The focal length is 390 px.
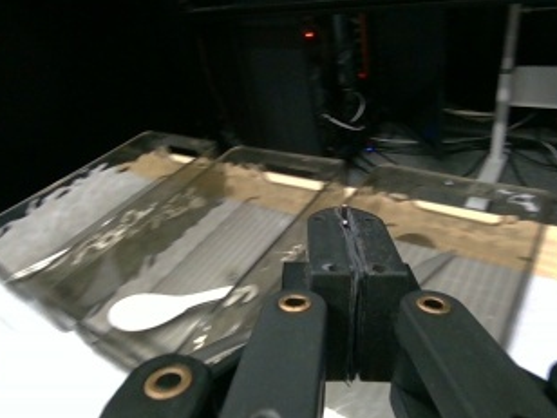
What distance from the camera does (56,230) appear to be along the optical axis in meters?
0.52

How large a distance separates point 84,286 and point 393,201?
0.33m

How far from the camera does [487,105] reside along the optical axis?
185.1cm

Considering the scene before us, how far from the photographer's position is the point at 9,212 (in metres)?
0.47

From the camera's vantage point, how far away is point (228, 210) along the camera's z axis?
50.7 cm

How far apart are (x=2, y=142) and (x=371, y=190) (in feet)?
2.93

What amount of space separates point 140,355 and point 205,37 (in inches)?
53.02

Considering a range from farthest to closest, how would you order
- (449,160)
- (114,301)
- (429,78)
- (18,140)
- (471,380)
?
1. (449,160)
2. (429,78)
3. (18,140)
4. (114,301)
5. (471,380)

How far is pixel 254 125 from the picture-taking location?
63.70 inches

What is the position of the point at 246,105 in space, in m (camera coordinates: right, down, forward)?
(-0.123, -0.410, 1.574)

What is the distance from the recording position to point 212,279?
1.355 feet

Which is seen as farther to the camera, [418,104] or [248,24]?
[418,104]

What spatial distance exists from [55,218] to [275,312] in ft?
1.72

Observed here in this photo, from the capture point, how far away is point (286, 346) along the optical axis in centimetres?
6.0

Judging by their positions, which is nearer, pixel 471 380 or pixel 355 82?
pixel 471 380

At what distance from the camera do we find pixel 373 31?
5.442 feet

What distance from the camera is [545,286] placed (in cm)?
31.6

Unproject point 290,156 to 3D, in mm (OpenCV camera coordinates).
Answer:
(14, -59, 440)

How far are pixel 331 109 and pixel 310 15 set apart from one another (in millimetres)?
462

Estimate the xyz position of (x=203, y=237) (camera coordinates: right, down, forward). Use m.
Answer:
(-0.088, 0.034, 0.472)

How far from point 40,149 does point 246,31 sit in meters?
0.79

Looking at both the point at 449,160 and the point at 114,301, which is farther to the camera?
the point at 449,160

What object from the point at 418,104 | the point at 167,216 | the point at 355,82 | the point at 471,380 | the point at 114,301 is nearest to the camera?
the point at 471,380
